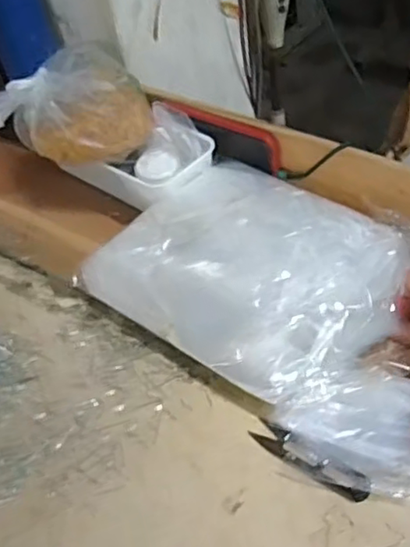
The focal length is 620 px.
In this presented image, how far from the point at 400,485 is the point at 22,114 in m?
0.478

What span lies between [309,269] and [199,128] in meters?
0.215

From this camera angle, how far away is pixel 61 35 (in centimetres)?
71.3

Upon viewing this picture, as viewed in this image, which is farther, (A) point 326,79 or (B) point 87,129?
(A) point 326,79

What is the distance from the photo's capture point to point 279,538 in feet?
1.365

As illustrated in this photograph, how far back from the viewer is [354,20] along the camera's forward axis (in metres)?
2.339

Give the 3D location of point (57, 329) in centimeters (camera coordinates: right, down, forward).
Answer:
(-13.1, 5.2, 58.6)

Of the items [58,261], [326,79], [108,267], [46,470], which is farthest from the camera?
[326,79]

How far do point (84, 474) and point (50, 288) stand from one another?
205 mm

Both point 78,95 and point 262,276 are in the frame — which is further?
point 78,95

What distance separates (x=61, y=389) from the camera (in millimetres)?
533

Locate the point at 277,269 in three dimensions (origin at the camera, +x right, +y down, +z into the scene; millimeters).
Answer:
(60, -2, 503)

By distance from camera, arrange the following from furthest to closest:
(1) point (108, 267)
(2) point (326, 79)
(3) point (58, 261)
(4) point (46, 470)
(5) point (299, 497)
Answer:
1. (2) point (326, 79)
2. (3) point (58, 261)
3. (1) point (108, 267)
4. (4) point (46, 470)
5. (5) point (299, 497)

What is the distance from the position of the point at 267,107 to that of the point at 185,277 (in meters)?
0.945

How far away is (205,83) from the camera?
80.8 centimetres

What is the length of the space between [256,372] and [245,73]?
0.525 meters

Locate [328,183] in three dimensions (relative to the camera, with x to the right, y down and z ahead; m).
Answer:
(0.118, -0.085, 0.590)

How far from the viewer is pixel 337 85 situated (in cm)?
218.5

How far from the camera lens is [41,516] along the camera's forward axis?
459 millimetres

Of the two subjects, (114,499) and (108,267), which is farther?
(108,267)

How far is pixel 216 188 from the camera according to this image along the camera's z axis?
1.963 ft

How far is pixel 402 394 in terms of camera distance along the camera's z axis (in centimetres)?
46.6

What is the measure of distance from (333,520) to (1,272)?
401 mm
